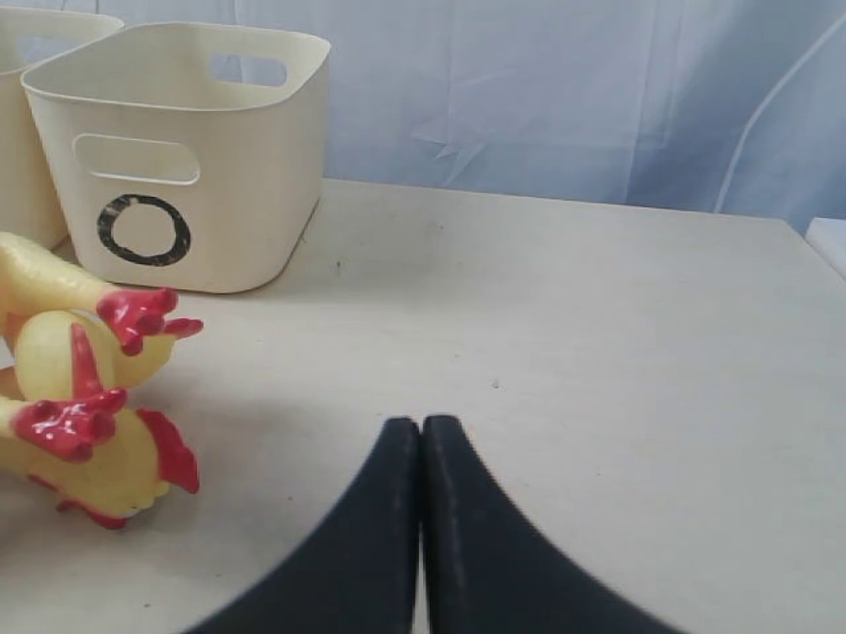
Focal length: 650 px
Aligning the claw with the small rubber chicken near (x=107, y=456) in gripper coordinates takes 0.138 meters left and 0.101 meters down.
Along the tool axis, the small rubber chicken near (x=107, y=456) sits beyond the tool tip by 0.150 meters.
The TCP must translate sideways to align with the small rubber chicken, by 0.138 meters left.
